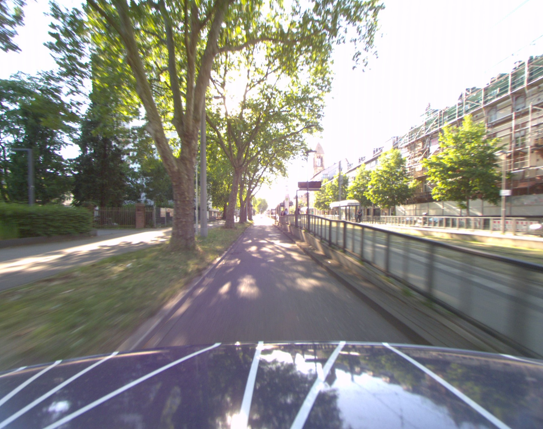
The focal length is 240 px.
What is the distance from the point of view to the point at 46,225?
10081 mm

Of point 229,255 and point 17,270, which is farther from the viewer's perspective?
point 229,255

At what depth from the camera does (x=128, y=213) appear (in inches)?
862

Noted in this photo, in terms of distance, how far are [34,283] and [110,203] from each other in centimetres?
2144

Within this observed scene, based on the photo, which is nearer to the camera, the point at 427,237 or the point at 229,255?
the point at 229,255

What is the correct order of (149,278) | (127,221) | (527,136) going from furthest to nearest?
(527,136), (127,221), (149,278)

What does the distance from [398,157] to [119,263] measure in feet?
151

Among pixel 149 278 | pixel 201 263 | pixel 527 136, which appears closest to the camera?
pixel 149 278

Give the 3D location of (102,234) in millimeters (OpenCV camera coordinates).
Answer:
(-11186, 1346, 15406)

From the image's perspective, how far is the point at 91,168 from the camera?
20990mm

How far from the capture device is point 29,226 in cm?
954

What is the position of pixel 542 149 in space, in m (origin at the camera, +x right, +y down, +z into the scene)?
(26.28, -6.25, 25.01)

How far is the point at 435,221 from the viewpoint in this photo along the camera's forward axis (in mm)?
22426

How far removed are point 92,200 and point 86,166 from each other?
3.08 m

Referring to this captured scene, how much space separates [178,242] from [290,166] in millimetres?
42710

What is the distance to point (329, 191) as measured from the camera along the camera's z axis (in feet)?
245

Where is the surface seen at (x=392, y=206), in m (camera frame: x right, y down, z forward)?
(24.92, -1.60, 51.42)

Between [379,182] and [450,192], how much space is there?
1494 cm

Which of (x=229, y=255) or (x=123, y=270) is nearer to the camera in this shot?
(x=123, y=270)

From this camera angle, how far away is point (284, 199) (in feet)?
93.7

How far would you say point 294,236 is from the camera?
1681 cm

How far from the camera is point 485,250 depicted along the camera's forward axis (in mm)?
10240

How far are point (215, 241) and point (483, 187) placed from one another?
28676 mm
